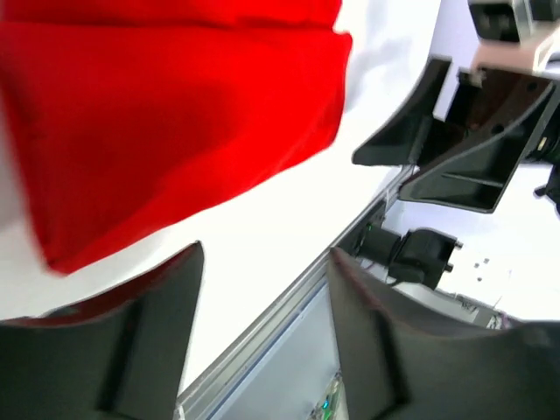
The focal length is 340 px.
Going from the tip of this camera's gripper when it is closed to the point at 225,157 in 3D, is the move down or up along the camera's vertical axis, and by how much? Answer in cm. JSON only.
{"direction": "up", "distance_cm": 5.4}

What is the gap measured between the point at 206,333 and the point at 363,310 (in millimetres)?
269

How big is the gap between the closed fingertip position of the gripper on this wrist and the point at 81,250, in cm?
9.7

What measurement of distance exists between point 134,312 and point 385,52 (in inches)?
17.91

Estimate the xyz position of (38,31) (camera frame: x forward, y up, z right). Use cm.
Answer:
(12.8, 6.8, -9.1)

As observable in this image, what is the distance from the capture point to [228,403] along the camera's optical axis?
399mm

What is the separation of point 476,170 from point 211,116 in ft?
0.656

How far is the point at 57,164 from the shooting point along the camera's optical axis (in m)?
0.152

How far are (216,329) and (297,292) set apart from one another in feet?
0.537

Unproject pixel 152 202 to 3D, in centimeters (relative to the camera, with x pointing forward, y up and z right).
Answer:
(19.7, 0.6, -7.3)

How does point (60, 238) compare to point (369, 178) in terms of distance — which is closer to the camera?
point (60, 238)

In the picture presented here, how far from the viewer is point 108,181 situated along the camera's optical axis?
172 millimetres

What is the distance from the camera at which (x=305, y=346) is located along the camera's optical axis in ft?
1.919

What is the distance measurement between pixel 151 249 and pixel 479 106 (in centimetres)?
27.9

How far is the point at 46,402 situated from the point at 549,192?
0.395 metres

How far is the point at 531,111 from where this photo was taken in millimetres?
234

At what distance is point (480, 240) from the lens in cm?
77.3

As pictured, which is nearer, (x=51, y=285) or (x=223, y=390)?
(x=51, y=285)

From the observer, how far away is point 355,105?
0.417 meters

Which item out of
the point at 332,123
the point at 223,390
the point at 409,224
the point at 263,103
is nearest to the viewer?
the point at 263,103

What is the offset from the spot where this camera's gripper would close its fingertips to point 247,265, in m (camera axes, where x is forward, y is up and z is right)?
(0.189, -0.035, -0.025)

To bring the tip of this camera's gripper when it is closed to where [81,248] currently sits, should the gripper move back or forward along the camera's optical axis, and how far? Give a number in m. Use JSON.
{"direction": "forward", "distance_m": 0.023}

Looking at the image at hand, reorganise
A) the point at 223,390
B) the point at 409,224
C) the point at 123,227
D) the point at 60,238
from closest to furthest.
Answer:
the point at 60,238 < the point at 123,227 < the point at 223,390 < the point at 409,224

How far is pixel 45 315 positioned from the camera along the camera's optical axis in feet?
0.595

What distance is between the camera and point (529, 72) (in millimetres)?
246

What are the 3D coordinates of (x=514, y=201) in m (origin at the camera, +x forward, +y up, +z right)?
(0.694, 0.022, 0.482)

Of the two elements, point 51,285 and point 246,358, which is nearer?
point 51,285
